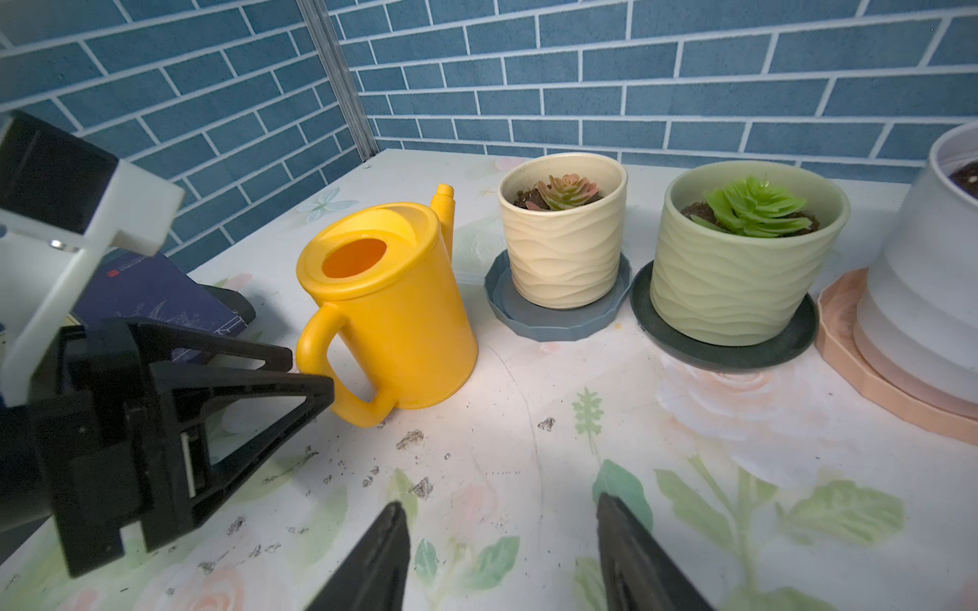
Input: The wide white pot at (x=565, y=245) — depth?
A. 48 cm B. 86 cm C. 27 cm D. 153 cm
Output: C
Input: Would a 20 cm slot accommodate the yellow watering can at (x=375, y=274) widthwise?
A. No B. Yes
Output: B
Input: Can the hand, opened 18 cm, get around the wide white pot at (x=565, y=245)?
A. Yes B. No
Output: A
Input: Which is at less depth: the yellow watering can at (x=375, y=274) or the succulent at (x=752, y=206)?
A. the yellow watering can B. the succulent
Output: A
